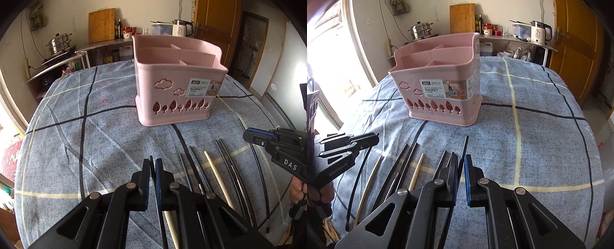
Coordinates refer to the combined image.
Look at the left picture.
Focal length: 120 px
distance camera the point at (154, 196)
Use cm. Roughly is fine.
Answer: 13 cm.
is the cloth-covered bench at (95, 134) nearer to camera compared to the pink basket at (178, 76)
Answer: Nope.
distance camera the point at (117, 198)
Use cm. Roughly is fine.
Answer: 6 cm.
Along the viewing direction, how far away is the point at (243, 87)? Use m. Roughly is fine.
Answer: 0.34 m.
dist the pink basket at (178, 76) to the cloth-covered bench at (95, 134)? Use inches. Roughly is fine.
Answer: 6 in.
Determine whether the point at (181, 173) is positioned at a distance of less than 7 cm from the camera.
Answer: Nope.
